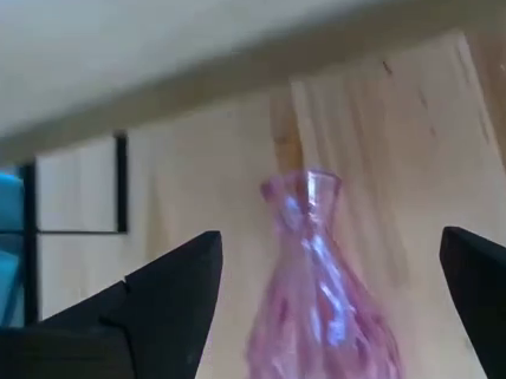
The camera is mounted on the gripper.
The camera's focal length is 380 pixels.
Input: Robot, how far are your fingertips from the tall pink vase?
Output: It measures 91 mm.
